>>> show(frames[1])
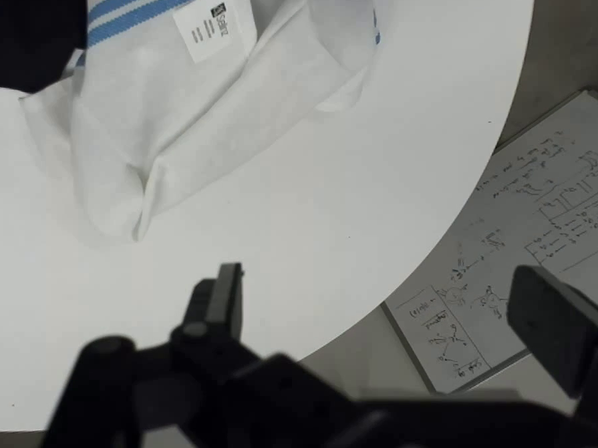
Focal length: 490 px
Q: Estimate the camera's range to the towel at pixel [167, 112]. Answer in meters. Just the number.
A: 0.444
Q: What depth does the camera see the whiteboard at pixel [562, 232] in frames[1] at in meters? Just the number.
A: 1.351
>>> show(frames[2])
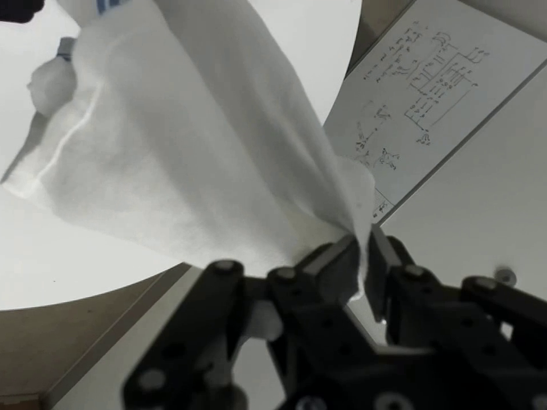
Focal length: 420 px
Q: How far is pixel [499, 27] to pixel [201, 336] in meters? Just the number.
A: 1.681
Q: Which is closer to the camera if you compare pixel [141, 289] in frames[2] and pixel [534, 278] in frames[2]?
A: pixel [534, 278] in frames[2]
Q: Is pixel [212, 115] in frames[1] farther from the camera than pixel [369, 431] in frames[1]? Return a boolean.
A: True
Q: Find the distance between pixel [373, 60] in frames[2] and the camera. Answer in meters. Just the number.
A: 1.713
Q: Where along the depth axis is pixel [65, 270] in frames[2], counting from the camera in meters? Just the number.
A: 0.755
